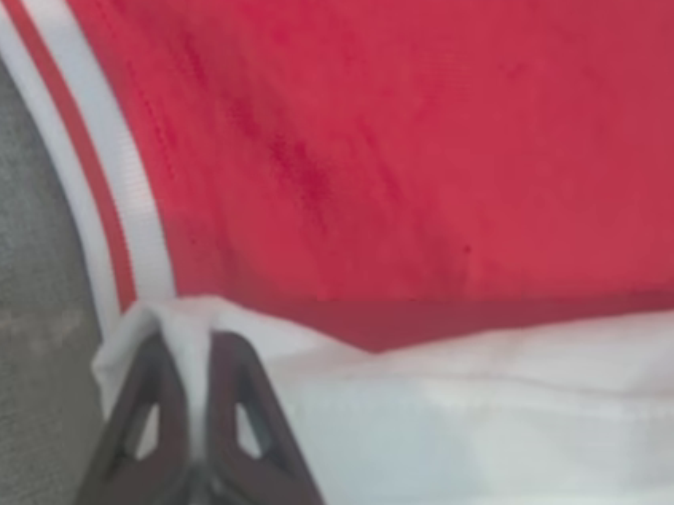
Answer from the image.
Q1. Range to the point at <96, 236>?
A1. 139 millimetres

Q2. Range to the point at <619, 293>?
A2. 178 millimetres

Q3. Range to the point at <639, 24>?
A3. 174 millimetres

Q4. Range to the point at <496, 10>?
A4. 163 millimetres

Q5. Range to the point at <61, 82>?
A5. 134 millimetres

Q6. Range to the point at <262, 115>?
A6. 149 millimetres

